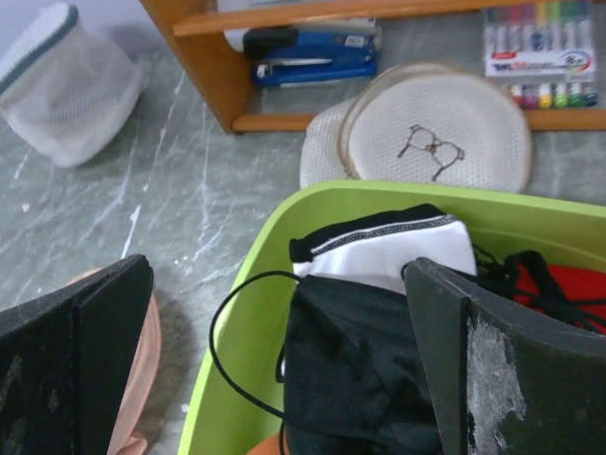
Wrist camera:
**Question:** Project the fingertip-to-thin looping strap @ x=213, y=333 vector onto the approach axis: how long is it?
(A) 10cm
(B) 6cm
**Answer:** B

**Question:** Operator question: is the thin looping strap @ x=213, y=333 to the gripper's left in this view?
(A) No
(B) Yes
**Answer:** B

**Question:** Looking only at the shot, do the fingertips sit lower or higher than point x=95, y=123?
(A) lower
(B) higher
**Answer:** A

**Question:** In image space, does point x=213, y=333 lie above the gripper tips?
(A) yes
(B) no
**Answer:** B

